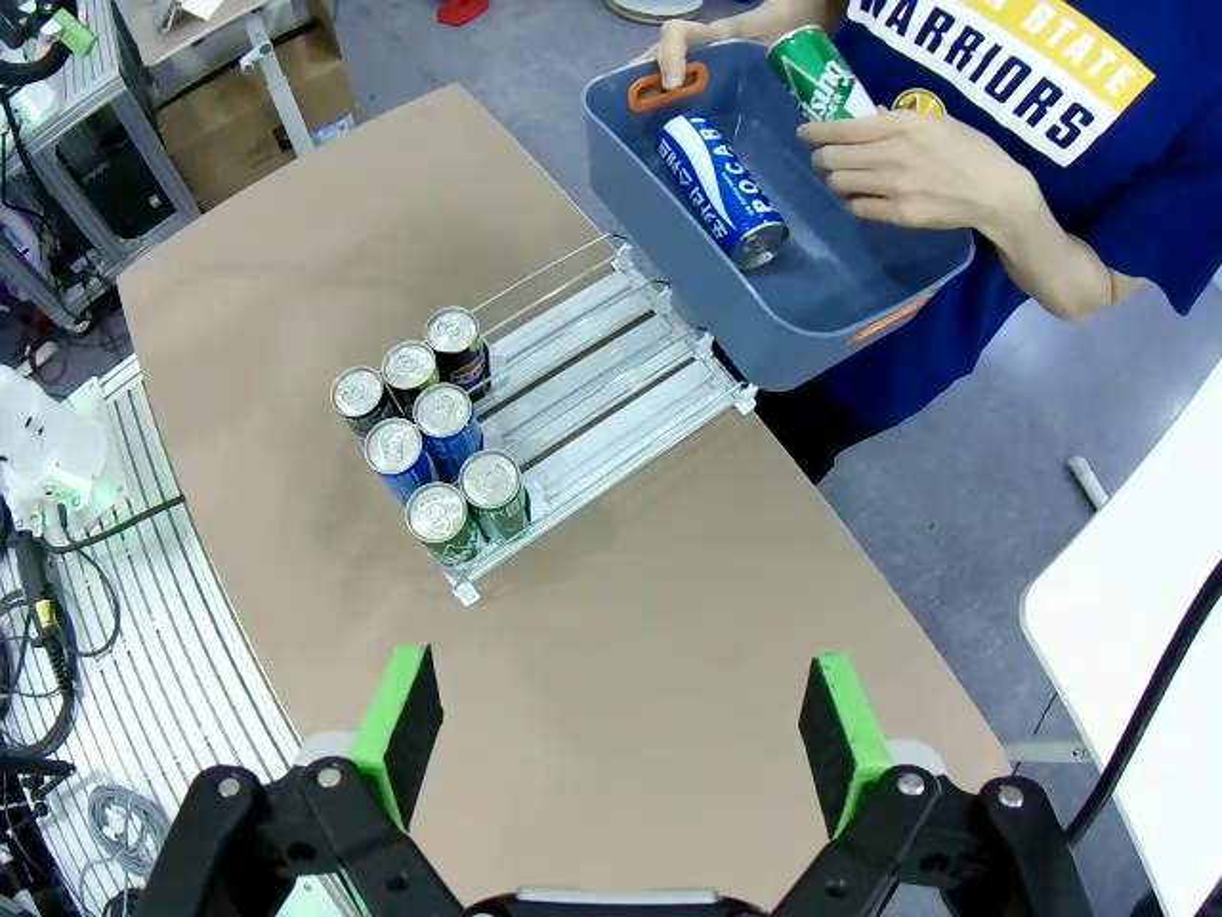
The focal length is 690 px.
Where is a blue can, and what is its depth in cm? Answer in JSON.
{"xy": [715, 182], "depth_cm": 54.7}
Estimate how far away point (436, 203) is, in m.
0.836
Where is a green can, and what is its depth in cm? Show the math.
Pixel: (489, 478)
Edges: (472, 506), (522, 481)
Size in pixels = √((522 − 472)² + (506 − 481)²) = 56 px
Actual size ≈ 4.6 cm
Distance from the camera = focal length × actual size / size in pixels = 690 × 4.6 / 56 = 56.7 cm
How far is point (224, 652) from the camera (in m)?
0.764
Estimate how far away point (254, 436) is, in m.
0.722
